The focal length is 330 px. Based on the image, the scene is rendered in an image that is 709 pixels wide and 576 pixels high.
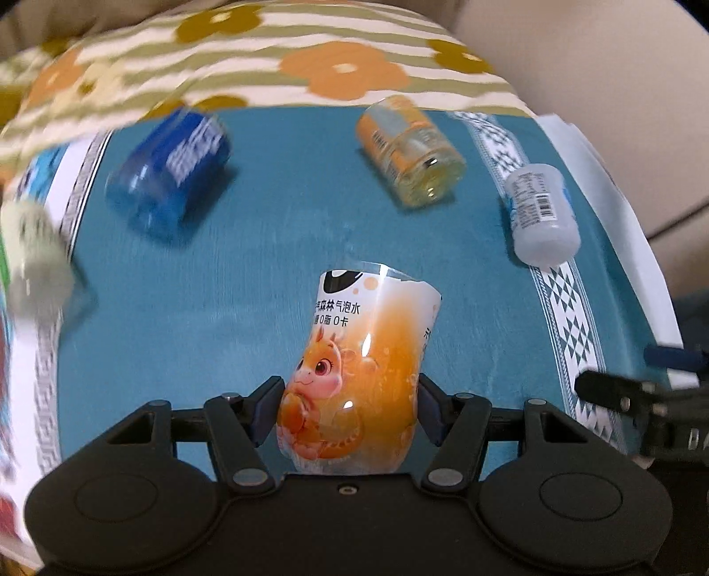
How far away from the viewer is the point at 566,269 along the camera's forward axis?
0.875 feet

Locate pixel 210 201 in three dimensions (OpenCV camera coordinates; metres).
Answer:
(-0.106, -0.082, 0.231)

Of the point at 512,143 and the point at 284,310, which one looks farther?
the point at 512,143

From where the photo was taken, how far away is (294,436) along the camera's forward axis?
11.3cm

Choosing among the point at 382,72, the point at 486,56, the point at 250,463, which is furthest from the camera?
the point at 486,56

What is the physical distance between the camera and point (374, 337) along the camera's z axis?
4.63 inches

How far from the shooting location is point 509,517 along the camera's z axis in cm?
4.5

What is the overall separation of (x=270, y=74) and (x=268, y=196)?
534 millimetres

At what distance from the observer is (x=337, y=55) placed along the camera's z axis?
0.61 metres

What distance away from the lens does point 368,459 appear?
0.11 m

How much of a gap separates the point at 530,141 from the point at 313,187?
11.55 inches

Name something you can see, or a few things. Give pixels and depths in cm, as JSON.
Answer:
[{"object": "blue cup", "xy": [173, 173], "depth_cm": 17.8}, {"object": "teal cloth", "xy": [265, 275], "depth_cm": 21.9}, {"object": "cartoon dragon label", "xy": [359, 372], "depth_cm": 11.4}, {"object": "flowered blanket", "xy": [309, 58], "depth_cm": 59.9}, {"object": "yellow cup", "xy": [411, 150], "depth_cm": 21.3}, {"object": "white cup", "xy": [543, 212], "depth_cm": 21.4}]

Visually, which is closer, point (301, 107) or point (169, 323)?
point (169, 323)

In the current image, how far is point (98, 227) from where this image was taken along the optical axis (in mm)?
209

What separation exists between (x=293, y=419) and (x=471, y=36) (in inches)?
55.18

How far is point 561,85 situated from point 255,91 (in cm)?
81.8

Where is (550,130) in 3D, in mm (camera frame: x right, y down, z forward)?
(279, -245, 344)

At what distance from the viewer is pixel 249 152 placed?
25.3cm
